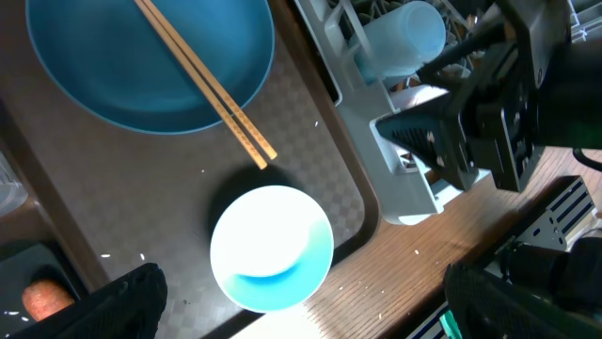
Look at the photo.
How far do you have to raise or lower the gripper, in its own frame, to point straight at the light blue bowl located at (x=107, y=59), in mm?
Up: 39 mm
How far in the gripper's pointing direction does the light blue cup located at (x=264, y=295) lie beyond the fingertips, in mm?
Approx. 153 mm
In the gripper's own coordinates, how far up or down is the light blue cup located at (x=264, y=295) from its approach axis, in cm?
Down: 17.9 cm
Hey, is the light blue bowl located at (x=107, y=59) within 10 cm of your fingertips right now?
No
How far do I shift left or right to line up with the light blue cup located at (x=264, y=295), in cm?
Left: 3.8 cm
